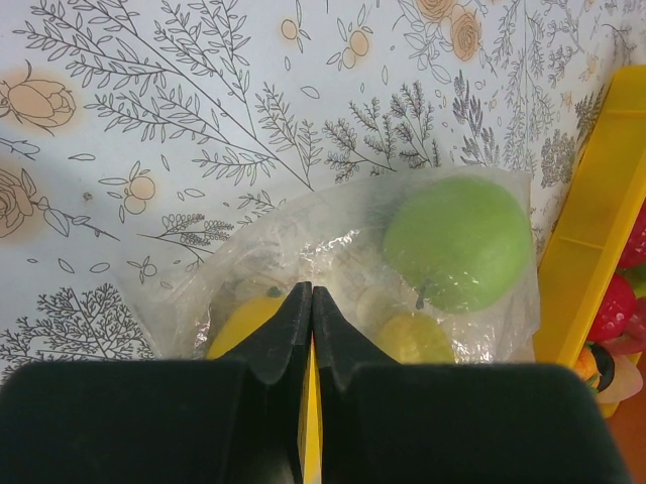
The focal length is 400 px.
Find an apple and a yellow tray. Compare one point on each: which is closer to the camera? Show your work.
Apple: pixel (458, 239), depth: about 20.2 cm
Yellow tray: pixel (607, 196), depth: about 35.5 cm
Compare the depths: 20.2 < 35.5
Closer: apple
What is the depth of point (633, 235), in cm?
35.0
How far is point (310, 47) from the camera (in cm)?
18.9
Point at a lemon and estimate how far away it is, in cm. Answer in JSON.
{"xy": [252, 315], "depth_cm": 17.7}
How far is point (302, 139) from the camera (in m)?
0.201
